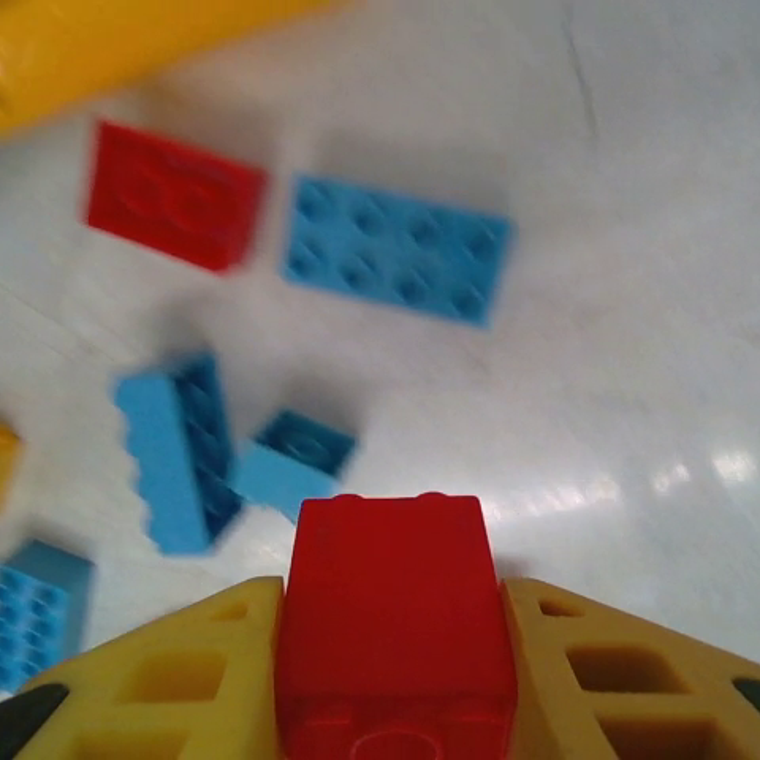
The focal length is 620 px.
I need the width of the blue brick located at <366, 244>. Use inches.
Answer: Around 1.2 inches
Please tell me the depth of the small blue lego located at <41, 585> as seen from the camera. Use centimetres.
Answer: Around 23.8 centimetres
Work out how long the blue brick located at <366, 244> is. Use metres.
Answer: Around 0.060 metres
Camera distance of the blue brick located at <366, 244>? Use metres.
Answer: Around 0.176 metres
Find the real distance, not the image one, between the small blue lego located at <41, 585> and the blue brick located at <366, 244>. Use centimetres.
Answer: Around 18.4 centimetres
